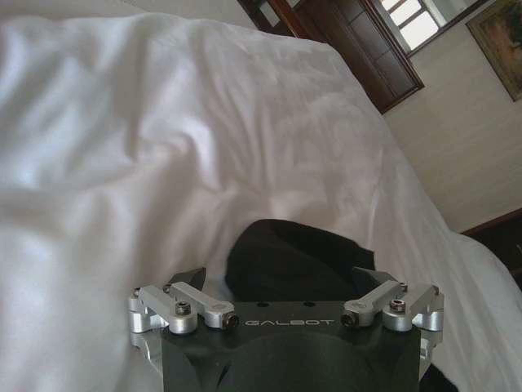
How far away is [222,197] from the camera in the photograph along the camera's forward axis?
26.7cm

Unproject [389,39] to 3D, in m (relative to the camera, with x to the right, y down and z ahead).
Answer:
(0.996, -1.256, 2.501)

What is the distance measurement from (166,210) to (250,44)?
1.495ft

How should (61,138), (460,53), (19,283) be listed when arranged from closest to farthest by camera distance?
(19,283)
(61,138)
(460,53)

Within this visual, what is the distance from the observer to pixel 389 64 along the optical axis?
8.423 ft

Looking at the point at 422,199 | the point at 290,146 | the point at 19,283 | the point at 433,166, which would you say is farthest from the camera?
the point at 433,166

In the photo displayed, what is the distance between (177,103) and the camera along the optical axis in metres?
0.285

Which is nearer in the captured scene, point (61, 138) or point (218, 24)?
point (61, 138)

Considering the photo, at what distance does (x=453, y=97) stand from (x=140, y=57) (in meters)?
3.311

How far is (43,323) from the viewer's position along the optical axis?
0.137 meters

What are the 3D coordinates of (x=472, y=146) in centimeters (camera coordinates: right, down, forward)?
(198.2, -50.4, 300.8)

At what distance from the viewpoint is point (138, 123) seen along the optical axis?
9.65 inches

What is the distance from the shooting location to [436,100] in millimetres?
2956

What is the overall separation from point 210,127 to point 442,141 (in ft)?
10.950

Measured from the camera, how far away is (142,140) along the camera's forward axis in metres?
0.241

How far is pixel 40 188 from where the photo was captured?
0.169 metres

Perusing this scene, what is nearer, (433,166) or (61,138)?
(61,138)

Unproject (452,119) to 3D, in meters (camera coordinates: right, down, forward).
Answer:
(1.770, -0.757, 2.974)

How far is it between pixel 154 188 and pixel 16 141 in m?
0.080

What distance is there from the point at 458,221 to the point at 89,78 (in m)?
3.790

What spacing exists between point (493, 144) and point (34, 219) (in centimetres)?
362.2

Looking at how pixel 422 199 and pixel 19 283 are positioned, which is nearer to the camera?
pixel 19 283

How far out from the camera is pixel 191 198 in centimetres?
24.0
